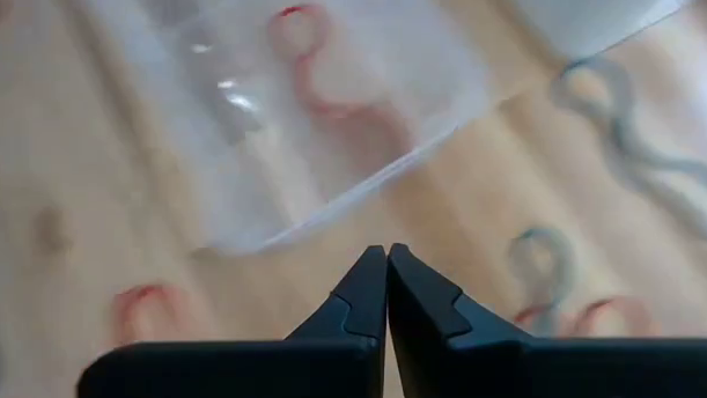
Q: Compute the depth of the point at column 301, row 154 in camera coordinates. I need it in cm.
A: 24.0 cm.
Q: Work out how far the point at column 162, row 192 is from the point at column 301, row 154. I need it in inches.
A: 3.6 in.
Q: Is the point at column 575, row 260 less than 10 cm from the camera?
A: No.
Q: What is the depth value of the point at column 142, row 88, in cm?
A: 25.3 cm.
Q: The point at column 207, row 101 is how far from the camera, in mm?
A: 250 mm.
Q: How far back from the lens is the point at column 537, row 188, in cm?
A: 23.2 cm.
